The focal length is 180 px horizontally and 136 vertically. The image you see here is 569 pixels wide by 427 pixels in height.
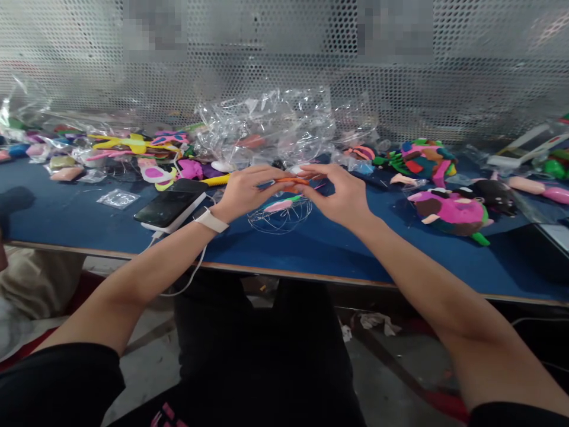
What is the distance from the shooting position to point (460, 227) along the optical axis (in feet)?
1.359

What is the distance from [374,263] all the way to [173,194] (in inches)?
16.88

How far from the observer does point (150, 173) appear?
1.378 feet

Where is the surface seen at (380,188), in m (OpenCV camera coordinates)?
(0.229, -0.080, 0.487)

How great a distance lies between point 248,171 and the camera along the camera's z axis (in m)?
0.271

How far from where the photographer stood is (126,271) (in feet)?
0.808

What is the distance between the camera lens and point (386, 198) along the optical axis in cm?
47.7

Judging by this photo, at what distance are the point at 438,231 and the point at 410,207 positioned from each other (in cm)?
8.6

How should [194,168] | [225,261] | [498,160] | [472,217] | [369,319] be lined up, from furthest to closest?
[369,319] → [498,160] → [194,168] → [472,217] → [225,261]

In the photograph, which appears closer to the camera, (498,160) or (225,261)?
(225,261)

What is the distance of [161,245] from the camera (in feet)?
0.872

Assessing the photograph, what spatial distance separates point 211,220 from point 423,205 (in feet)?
1.482

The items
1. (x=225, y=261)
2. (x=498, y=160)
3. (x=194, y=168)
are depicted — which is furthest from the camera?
(x=498, y=160)

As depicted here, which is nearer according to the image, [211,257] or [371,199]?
[211,257]

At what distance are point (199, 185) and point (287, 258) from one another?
286 mm

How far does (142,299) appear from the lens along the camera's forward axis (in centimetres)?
25.2

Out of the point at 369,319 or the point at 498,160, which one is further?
the point at 369,319

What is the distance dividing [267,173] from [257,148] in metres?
0.333

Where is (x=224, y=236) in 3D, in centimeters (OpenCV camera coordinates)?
(-12.0, 6.2, 35.4)

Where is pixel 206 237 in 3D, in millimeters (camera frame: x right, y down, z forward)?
(-133, 53, 296)

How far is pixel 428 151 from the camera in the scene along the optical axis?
0.503 metres

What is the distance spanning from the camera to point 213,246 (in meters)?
0.337

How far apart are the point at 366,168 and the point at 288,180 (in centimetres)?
31.2
